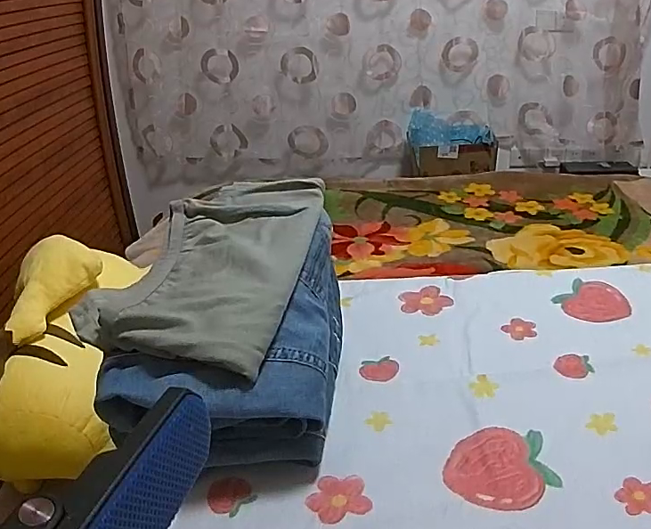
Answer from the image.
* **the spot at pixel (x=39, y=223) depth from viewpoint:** 0.94 m
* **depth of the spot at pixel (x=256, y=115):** 2.15 m
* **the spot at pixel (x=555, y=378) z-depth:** 0.42 m
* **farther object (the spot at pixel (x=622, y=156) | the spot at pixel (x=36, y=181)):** The spot at pixel (x=622, y=156)
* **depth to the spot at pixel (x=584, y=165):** 2.00 m
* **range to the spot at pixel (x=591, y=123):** 2.01 m
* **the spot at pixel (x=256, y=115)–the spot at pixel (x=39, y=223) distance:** 1.34 m
